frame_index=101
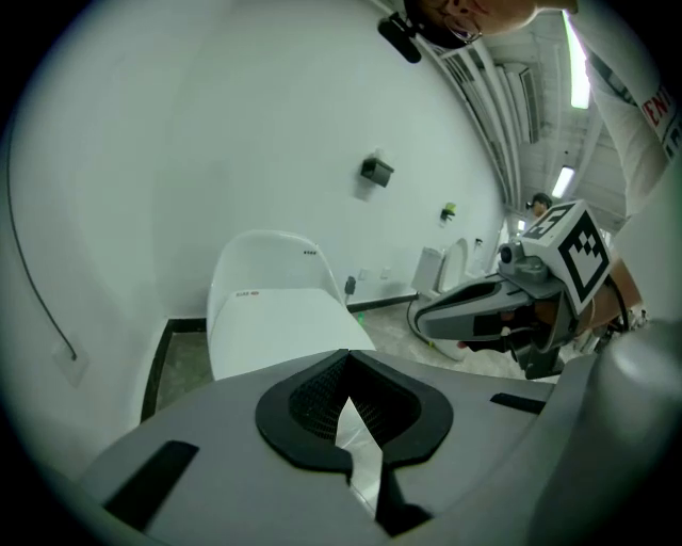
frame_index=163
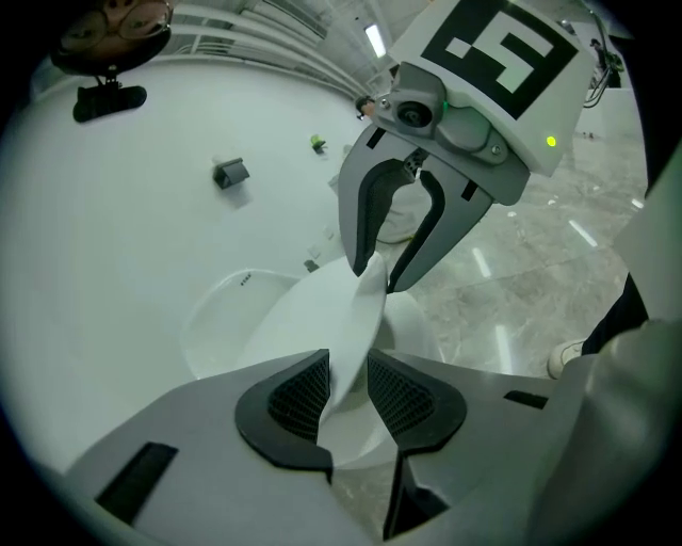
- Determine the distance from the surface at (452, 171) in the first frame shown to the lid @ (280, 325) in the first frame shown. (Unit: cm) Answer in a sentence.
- Measured point to point, the surface at (452, 171) in the first frame shown and the lid @ (280, 325) in the first frame shown are 203.7 cm apart.
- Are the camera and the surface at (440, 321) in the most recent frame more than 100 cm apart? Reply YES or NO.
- NO
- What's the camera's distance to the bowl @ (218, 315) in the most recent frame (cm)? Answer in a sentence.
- The camera is separated from the bowl @ (218, 315) in the most recent frame by 38.2 cm.
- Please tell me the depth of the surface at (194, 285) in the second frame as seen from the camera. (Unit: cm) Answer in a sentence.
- In camera coordinates, the surface at (194, 285) in the second frame has a depth of 55.7 cm.
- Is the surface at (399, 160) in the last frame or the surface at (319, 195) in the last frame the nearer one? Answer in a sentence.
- Of the surface at (399, 160) in the last frame and the surface at (319, 195) in the last frame, nearest the camera position is the surface at (399, 160) in the last frame.
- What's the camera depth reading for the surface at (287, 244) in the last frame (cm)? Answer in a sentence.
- The surface at (287, 244) in the last frame has a depth from the camera of 99.3 cm.
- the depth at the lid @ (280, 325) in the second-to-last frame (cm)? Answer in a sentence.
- The lid @ (280, 325) in the second-to-last frame has a depth from the camera of 36.2 cm.
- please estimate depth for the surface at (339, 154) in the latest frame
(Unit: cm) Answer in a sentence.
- Relative to the camera, the surface at (339, 154) in the latest frame sits at a depth of 182.7 cm.
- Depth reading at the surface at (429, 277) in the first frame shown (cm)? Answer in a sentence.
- The photo places the surface at (429, 277) in the first frame shown at a depth of 108.0 cm.
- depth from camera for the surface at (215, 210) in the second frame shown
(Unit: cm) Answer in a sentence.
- The surface at (215, 210) in the second frame shown has a depth from the camera of 68.0 cm.
